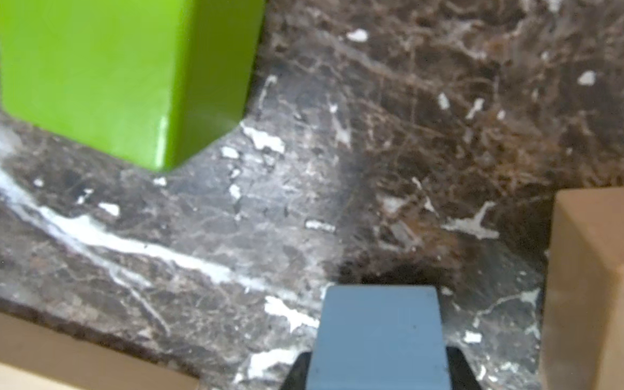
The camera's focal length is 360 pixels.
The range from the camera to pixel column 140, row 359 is 0.143 metres.
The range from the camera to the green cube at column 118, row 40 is 0.059 metres.
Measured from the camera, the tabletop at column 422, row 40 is 0.073 metres away.
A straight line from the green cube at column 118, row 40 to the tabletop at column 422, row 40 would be 0.056 metres long.
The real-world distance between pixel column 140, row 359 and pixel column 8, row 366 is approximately 0.035 metres.
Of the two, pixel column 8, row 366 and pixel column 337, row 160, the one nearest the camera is pixel column 337, row 160.
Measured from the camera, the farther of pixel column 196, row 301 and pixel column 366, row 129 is pixel column 196, row 301.
